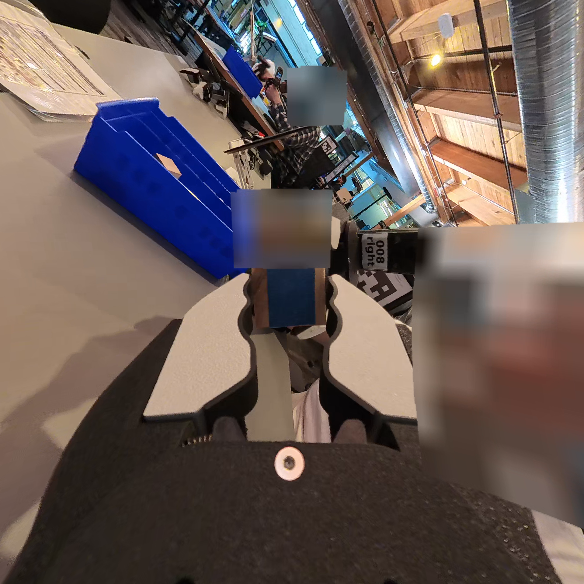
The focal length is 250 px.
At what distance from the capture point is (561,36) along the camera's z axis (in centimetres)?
166.7

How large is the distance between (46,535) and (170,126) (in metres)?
0.602

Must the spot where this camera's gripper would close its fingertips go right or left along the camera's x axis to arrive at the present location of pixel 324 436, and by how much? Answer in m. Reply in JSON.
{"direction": "right", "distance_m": 0.056}

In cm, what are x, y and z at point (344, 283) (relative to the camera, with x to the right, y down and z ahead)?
(2.5, -0.4, 11.8)

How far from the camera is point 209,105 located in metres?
1.323

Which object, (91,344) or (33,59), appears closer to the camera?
(91,344)

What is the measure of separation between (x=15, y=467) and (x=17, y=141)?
361 mm

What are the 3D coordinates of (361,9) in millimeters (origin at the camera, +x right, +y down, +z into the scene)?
(1261, -5097, 4427)

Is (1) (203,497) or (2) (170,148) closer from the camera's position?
(1) (203,497)

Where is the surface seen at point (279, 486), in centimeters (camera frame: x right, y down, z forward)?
(-0.2, 3.7, 4.6)

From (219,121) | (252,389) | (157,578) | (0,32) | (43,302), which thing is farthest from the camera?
(219,121)

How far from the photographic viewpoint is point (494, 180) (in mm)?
4151

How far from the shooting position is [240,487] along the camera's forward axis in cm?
4.6

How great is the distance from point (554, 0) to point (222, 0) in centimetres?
501.5

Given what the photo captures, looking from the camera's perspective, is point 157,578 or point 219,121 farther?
point 219,121

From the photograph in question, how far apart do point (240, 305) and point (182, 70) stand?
1604 mm

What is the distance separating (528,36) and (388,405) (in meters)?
3.072

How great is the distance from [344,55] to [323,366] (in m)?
6.805

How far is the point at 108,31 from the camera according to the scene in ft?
8.277

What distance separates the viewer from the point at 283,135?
2.335ft

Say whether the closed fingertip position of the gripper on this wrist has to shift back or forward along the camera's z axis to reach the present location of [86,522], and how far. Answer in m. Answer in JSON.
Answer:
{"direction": "back", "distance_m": 0.103}

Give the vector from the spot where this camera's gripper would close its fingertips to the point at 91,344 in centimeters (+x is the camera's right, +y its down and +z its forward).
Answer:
(-20.2, 6.1, 10.3)

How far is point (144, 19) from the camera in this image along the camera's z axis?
370.6 cm

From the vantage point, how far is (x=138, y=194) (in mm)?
366

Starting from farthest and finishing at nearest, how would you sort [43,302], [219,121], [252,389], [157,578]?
[219,121] > [43,302] > [252,389] > [157,578]

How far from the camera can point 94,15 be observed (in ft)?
2.989

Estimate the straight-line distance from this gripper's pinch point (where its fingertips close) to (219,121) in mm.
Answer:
1522
